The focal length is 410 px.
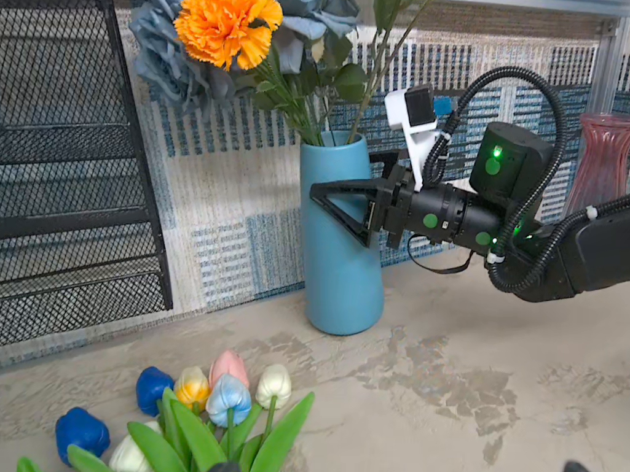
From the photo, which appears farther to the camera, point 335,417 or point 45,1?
point 45,1

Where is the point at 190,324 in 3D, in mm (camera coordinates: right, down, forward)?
(-150, 107, 565)

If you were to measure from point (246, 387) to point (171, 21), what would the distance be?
32.2 centimetres

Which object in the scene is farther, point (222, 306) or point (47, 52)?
point (222, 306)

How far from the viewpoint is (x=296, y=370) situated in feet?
1.524

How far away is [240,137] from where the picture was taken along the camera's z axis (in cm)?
56.5

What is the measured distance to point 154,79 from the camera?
437 millimetres

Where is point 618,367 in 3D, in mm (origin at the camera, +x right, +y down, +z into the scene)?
(342, 140, 404)

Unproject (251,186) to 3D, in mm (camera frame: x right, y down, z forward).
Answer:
(-79, -62, 589)

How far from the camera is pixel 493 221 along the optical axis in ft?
1.302

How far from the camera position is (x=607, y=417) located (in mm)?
351

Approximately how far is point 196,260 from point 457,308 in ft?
1.170

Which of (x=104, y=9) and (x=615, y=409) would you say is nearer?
(x=615, y=409)

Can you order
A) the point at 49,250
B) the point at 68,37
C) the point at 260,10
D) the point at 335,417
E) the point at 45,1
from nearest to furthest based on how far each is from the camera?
the point at 260,10 < the point at 335,417 < the point at 45,1 < the point at 68,37 < the point at 49,250

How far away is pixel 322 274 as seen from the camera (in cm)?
48.6

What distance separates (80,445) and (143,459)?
5.4 cm

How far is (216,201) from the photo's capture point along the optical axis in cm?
58.2

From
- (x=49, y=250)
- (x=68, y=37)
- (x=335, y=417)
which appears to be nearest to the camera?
(x=335, y=417)

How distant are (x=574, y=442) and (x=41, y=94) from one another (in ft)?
1.997

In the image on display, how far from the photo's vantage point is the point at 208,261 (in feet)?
1.972

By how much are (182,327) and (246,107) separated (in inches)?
10.78

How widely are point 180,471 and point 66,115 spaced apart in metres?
0.361

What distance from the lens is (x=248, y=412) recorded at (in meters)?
0.382
